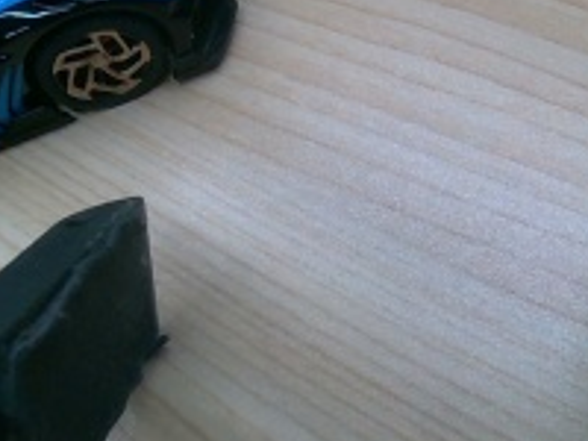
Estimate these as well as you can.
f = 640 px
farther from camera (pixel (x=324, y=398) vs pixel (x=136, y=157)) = pixel (x=136, y=157)
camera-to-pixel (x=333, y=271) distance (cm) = 10.6
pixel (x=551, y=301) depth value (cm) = 10.0
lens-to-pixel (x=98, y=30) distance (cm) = 11.0
